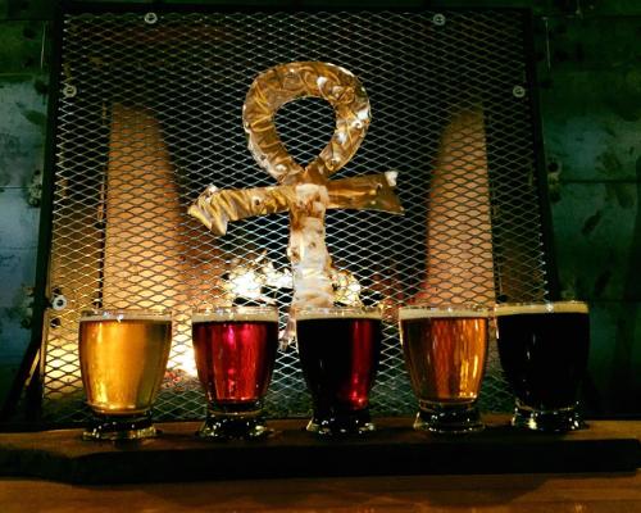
Tell me the distance from the viewpoint to the metal mesh screen seen at 198,141. [cm] A rough figure will do. About 102 cm from the camera.
Let me know the depth of the beer glass seen at 123,370. [cm] A rough figure will do. The camera is 72 cm from the beer glass seen at 123,370.
How far is pixel 24,131 from where the picture was taken (cm)? A rough figure will do. About 121 cm from the camera.
Please tell me the depth of pixel 201,127 as seen from the camera. [cm] A rough figure will do. Roughly 102 cm from the viewpoint.
How far away does pixel 30,92 sit from the point where this was shot (cm)? A rough figure will do. Estimated at 122 cm.
distance from camera to pixel 499,108 (cm)? A rough figure will do. Somewhere near 104 cm.
What is the direct line distance between the metal mesh screen seen at 198,141 and the beer glass seen at 123,370 (cm)? A rough figure will do. Close to 37 cm.
